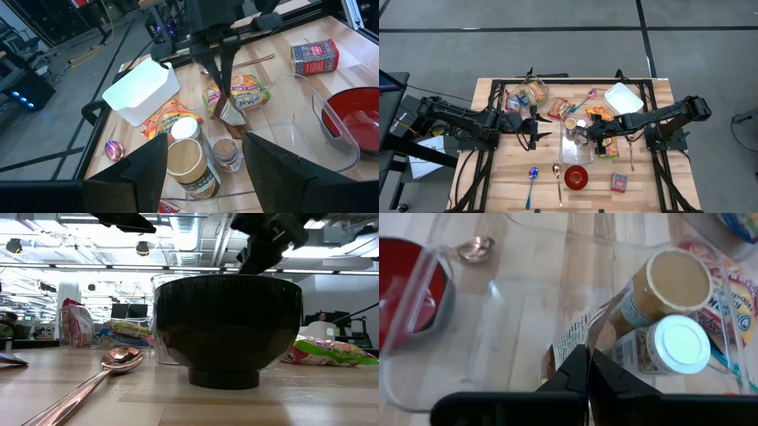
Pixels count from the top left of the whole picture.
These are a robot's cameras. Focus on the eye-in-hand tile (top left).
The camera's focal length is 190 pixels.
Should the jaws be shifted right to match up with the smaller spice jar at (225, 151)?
yes
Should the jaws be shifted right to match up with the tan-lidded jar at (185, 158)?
no
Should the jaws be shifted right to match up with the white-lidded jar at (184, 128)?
no
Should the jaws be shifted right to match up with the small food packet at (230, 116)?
yes
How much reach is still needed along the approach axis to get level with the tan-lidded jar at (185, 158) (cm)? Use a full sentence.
Looking down the gripper's axis, the fingertips are behind the tan-lidded jar at (185, 158) by 12.6 cm.
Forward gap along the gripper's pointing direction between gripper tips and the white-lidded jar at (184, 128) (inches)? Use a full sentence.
The along-axis distance from the fingertips to the white-lidded jar at (184, 128) works out to 7.0 in.
